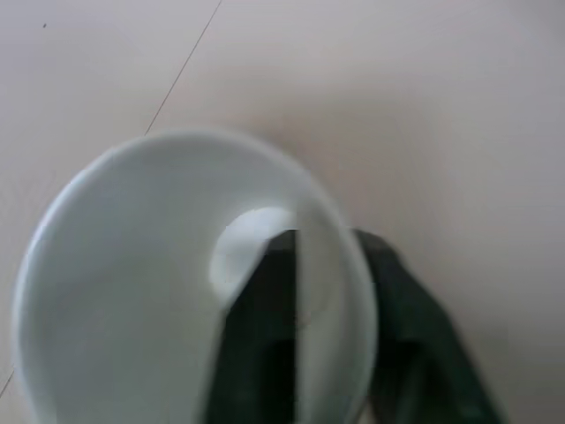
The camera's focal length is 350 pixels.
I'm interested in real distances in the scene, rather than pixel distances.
The distance from point (257, 276) to point (48, 345) is 49 mm.
Looking at point (217, 218) and point (257, 276), what sits nearer the lens is point (257, 276).
The picture puts point (261, 215) at a depth of 118 mm.
Behind point (380, 340), at a greater camera distance, sits point (226, 236), by 64 mm.
From point (261, 215) to point (217, 218) it is 15 mm.
Point (368, 320) lies at roughly 65 mm from the camera.
